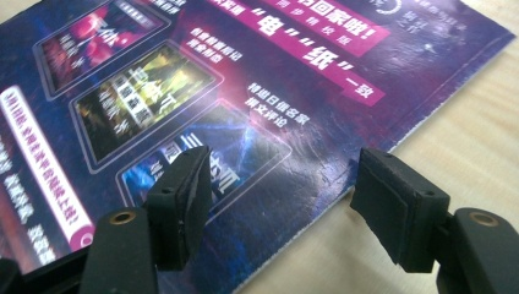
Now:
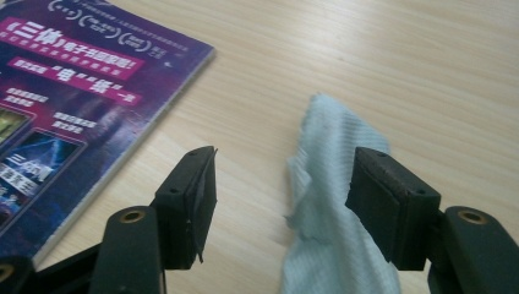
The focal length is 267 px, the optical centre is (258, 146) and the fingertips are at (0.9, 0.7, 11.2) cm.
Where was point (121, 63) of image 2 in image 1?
[353, 26]
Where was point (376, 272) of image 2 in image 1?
out of view
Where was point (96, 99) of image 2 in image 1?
[311, 78]
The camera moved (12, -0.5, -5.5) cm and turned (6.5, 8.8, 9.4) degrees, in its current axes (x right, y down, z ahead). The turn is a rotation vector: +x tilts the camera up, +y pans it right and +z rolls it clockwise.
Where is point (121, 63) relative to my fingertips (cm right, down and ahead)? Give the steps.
Same point in image 1: (353, 26)
Lens distortion: small
Without the rotation = (353, 26) rotated by (-6.5, -8.8, -9.4) degrees = (289, 55)
Shift in x = 289 - 121 = 168 px
Pixels from centre = 289 - 258 = 31 px
Depth = (focal length * move right - pixels from centre * move ahead) / shift = (267 * 12 - 31 * (-5.5)) / 168 = (3204 - (-170.5)) / 168 = 3374.5 / 168 = 20.1 cm
Right of the camera: about -10.4 cm
Down from the camera: about -6.4 cm
Offset = (right, down, depth) - fingertips = (-10.4, -6.4, 20.1) - (0.9, 0.7, 11.2) = (-11.3, -7.1, 8.9) cm
Would closing now pinch that exact spot? no
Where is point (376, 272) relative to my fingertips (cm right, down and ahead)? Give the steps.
Same point in image 1: out of view, so can't triangulate
Depth by eye: about 14.0 cm
Right of the camera = (x - centre x) * depth / focal length = (376 - 258) * 14.0 / 267 = 6.2 cm
Down from the camera = (y - centre y) * depth / focal length = (272 - 146) * 14.0 / 267 = 6.6 cm
Offset = (right, down, depth) - fingertips = (6.2, 6.6, 14.0) - (0.9, 0.7, 11.2) = (5.3, 5.9, 2.8) cm
Would closing now pinch that exact spot? no
